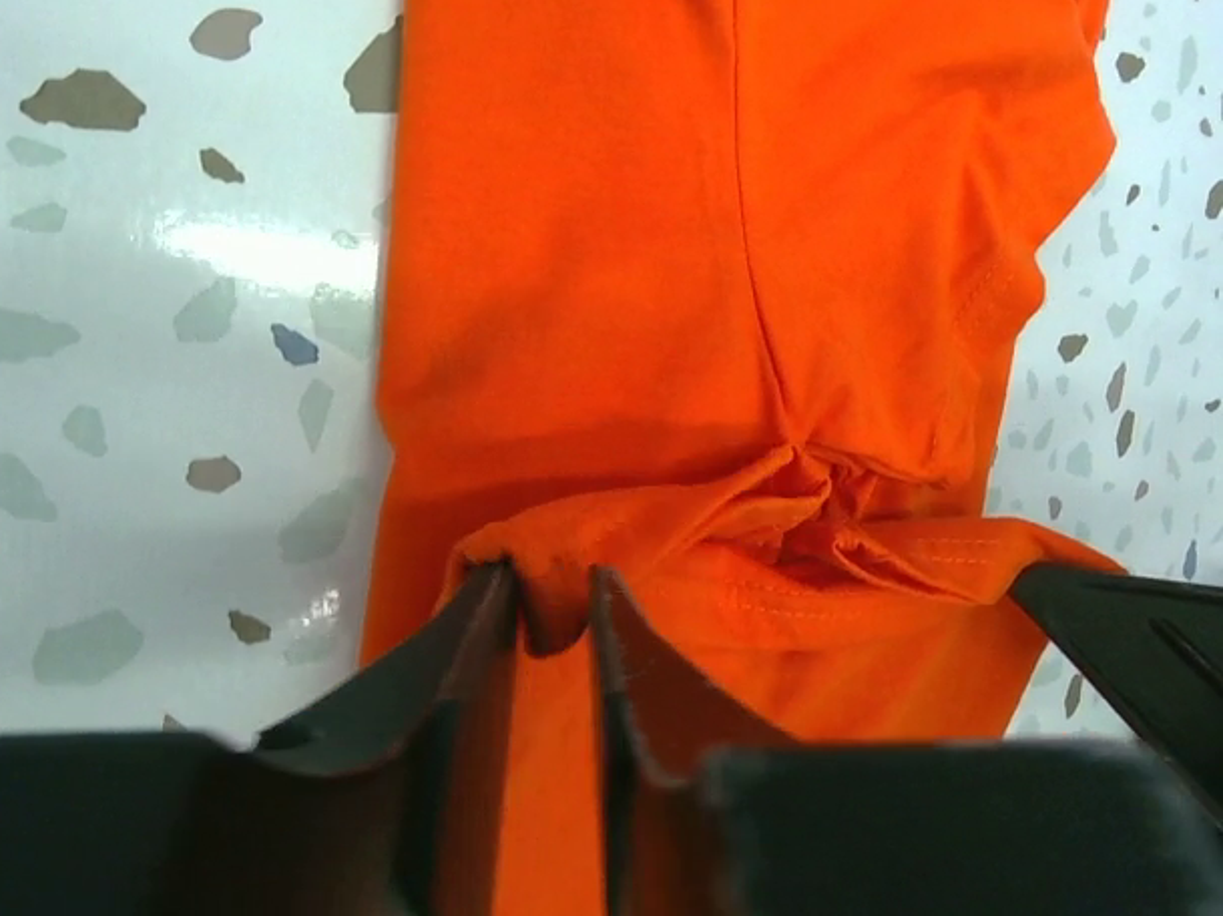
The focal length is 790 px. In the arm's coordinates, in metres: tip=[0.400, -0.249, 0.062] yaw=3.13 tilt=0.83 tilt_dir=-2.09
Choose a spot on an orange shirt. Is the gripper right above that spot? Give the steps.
Orange shirt: pixel (725, 211)
Where the gripper would land: (510, 552)
Offset right in the picture ≈ 0.069 m
Offset up in the picture ≈ 0.078 m
Picture right, in the arm's axes = (cos(yaw), sin(yaw)) = (cos(3.13), sin(3.13)) = (-1.000, 0.012)
Picture up, in the arm's axes = (-sin(yaw), cos(yaw)) = (-0.012, -1.000)
Move = offset right * picture right + offset up * picture up = 0.069 * (-1.000, 0.012) + 0.078 * (-0.012, -1.000) = (-0.070, -0.077) m
Target = tip + move = (0.400, -0.249) + (-0.070, -0.077) = (0.330, -0.326) m
Length of the move = sqrt((-0.070)^2 + (-0.077)^2) = 0.104 m
Lined up (within 0.02 m)? 0.104 >= 0.02, so no
